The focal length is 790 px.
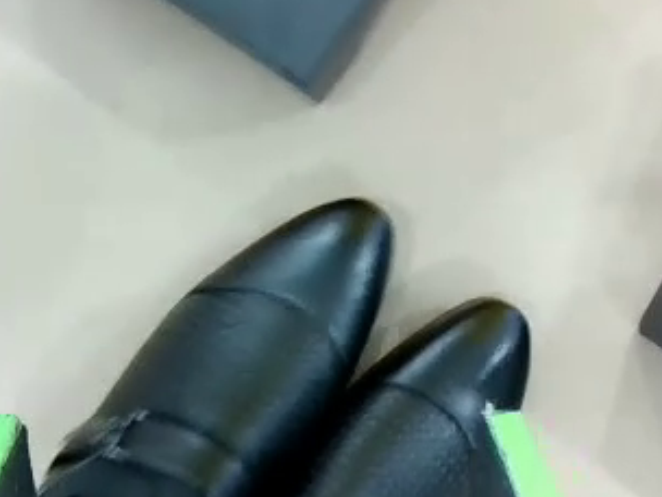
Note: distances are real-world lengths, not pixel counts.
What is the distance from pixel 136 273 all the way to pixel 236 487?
0.14m

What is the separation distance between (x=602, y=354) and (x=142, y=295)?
237 mm

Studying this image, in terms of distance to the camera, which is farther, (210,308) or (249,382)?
(210,308)

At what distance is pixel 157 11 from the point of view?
0.41 meters

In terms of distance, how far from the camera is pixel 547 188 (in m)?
0.41

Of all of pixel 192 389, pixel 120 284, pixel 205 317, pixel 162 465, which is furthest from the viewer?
pixel 120 284

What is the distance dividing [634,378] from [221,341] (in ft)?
0.71

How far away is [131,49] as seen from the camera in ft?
1.34

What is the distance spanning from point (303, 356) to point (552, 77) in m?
0.21

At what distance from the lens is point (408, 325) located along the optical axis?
0.39 m

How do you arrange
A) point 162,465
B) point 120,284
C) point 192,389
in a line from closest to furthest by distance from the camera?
point 162,465, point 192,389, point 120,284

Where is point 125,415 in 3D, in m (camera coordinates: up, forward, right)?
(-0.069, 0.311, -0.083)

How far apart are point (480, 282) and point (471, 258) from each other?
0.01m

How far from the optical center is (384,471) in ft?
1.04

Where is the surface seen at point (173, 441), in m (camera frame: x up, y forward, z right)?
(-0.076, 0.299, -0.061)

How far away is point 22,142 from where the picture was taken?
39.6cm

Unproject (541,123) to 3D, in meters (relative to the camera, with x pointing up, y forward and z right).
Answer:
(0.066, 0.412, 0.114)

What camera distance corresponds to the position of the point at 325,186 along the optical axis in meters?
0.40

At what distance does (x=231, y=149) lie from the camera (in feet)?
1.32

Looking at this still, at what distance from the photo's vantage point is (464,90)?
1.357 feet

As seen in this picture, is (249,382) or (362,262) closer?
(249,382)

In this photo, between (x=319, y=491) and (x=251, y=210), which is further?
(x=251, y=210)

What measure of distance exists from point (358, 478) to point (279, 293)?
0.09 metres
